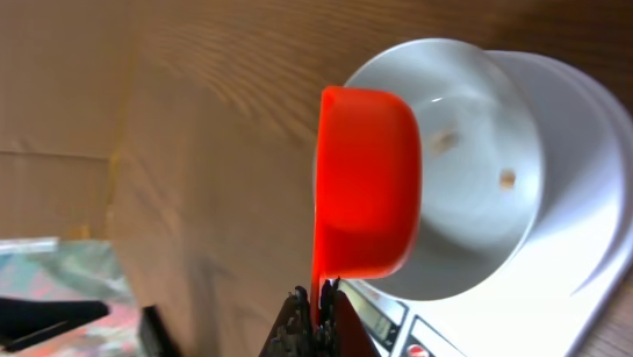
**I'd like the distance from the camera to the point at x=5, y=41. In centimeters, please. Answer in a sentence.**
Measured from the camera, the point at x=5, y=41 is 66.4 cm away.

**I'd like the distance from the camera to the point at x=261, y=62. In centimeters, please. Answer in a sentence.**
Measured from the camera, the point at x=261, y=62 is 41.8 cm away.

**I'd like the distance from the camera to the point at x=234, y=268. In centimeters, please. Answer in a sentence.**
Measured from the camera, the point at x=234, y=268 is 44.4 cm away.

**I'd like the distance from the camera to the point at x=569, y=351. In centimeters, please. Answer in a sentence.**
Measured from the camera, the point at x=569, y=351 is 17.8 cm away.

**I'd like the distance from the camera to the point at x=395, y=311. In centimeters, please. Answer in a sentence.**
Measured from the camera, the point at x=395, y=311 is 25.0 cm away.

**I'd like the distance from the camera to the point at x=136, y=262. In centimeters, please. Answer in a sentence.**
Measured from the camera, the point at x=136, y=262 is 72.1 cm away.

